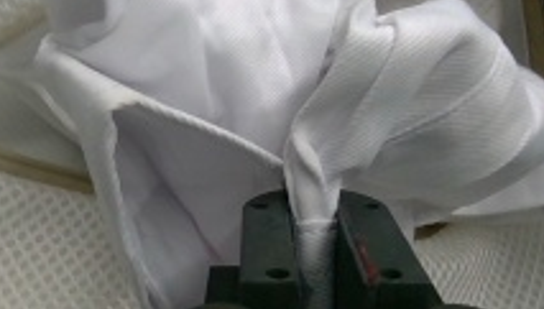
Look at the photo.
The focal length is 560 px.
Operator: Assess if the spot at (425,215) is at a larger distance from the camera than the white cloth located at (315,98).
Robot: Yes.
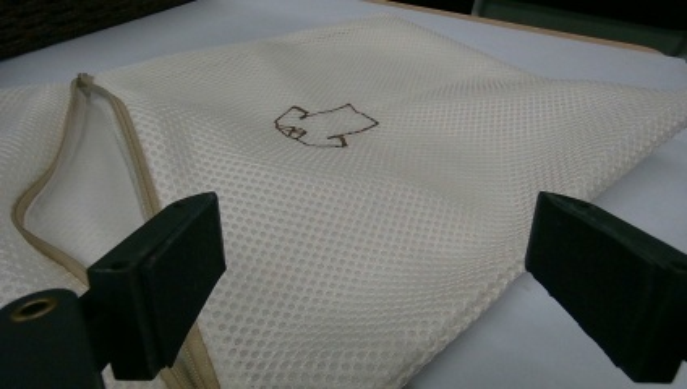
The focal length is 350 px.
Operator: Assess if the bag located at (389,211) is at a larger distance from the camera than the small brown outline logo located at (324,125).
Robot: No.
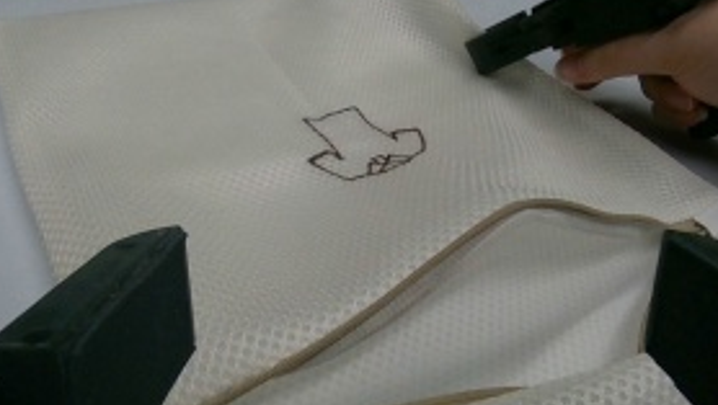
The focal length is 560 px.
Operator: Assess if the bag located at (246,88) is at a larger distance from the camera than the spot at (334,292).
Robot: Yes.
